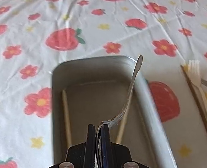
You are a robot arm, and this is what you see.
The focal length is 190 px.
**Question:** How far is pixel [118, 29] from where the picture was taken in mm?
**Answer:** about 405 mm

**Question:** How far is the metal fork @ [130, 90] from where the picture was taken in mm?
**Answer:** about 285 mm

**Question:** How far is the white plastic fork @ [202, 90] from where the picture was taken in mm?
**Answer:** about 295 mm

**Question:** How far is the grey metal tray @ [147, 108] from where the picture was taken in mm?
**Answer:** about 238 mm

**Question:** How far is pixel [170, 46] from where the picture was taken in mm?
**Answer:** about 373 mm

